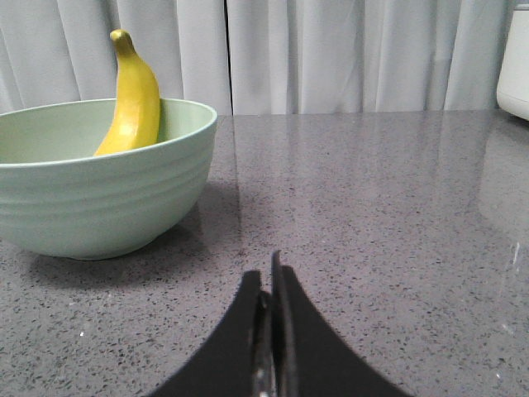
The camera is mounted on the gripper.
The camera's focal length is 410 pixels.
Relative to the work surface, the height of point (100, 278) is 0 centimeters.
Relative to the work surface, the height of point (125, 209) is 6 centimeters.
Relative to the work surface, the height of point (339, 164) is 0 centimeters.
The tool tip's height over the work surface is 9 centimeters.
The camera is 17 centimeters above the work surface.
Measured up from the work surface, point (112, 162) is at 9 centimeters.
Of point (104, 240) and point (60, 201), point (60, 201) is higher.
